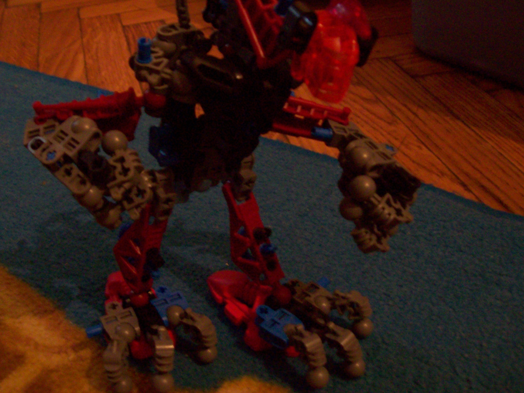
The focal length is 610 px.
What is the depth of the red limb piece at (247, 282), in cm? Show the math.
Edges: (225, 183), (264, 350)
True size ≈ 8.0 cm
Apparent size = √((264 − 225)² + (350 − 183)²) = 171 px
Distance = focal length × true size ÷ apparent size = 610 × 8.0 ÷ 171 = 28.5 cm
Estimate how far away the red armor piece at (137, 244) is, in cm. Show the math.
Edges: (167, 221), (122, 275)
True size ≈ 3.6 cm
Apparent size = √((167 − 122)² + (275 − 221)²) = 70 px
Distance = focal length × true size ÷ apparent size = 610 × 3.6 ÷ 70 = 31.4 cm
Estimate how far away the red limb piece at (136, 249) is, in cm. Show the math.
Edges: (150, 207), (120, 294)
True size ≈ 4.7 cm
Apparent size = √((150 − 120)² + (294 − 207)²) = 92 px
Distance = focal length × true size ÷ apparent size = 610 × 4.7 ÷ 92 = 31.2 cm
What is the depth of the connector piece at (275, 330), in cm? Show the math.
Edges: (254, 321), (289, 343)
True size ≈ 2.1 cm
Apparent size = √((289 − 254)² + (343 − 321)²) = 41 px
Distance = focal length × true size ÷ apparent size = 610 × 2.1 ÷ 41 = 31.2 cm
